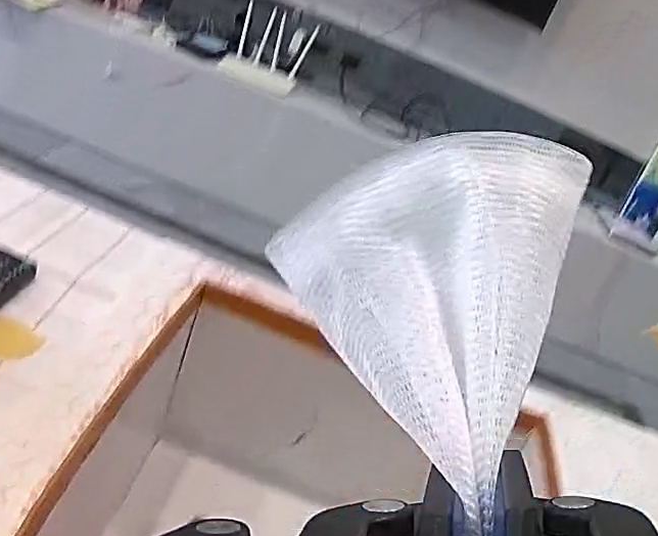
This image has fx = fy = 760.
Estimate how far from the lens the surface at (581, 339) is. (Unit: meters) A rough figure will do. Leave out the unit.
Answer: 1.9
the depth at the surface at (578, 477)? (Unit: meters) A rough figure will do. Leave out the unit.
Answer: 0.6
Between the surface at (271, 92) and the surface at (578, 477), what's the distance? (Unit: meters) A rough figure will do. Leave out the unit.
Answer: 1.4
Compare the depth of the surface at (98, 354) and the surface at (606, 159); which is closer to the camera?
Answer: surface at (98, 354)
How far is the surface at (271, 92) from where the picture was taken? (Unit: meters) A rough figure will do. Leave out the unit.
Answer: 1.8
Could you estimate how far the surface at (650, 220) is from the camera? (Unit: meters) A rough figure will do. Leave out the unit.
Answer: 1.9
